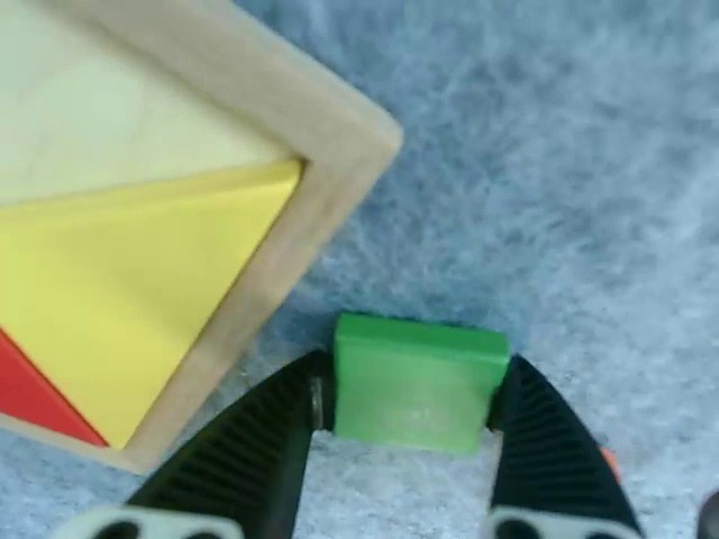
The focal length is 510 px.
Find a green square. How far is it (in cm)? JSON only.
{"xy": [418, 382], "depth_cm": 10.4}
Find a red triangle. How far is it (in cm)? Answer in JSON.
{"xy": [30, 399], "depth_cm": 11.9}
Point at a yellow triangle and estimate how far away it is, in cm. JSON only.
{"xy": [116, 275], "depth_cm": 9.2}
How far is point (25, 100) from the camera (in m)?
0.079
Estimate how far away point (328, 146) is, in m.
0.074
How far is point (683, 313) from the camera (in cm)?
9.8
